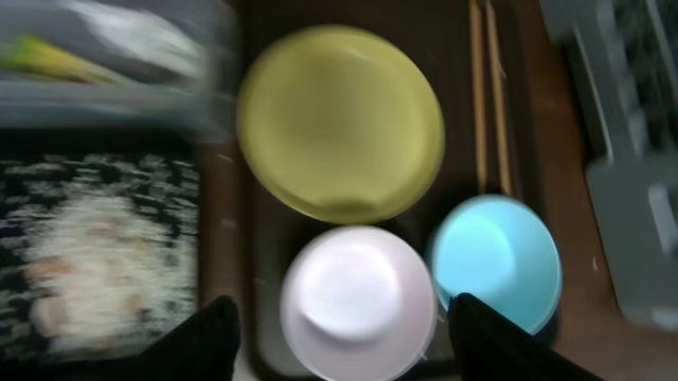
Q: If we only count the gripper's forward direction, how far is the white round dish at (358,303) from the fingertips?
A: 16.1 centimeters
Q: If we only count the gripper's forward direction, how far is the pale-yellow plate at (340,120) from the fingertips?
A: 25.6 centimeters
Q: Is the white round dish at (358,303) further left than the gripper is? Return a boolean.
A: false
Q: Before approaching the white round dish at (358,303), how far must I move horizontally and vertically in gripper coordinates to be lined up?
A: 1.5 centimeters to the right, then 15.3 centimeters down
